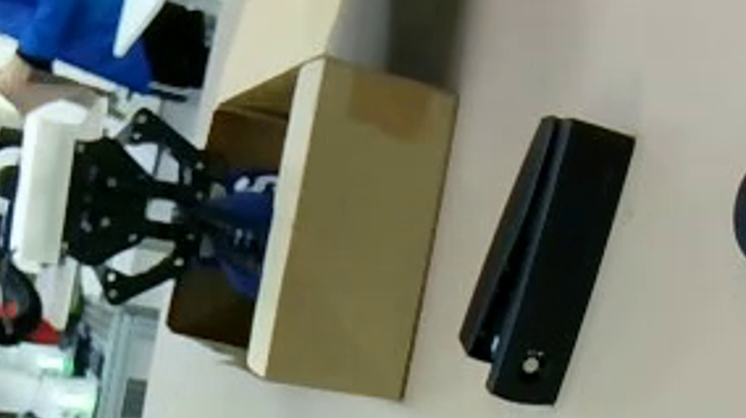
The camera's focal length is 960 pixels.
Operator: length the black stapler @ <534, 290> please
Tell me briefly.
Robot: I'd put the black stapler @ <534, 290> at 12.0 cm.
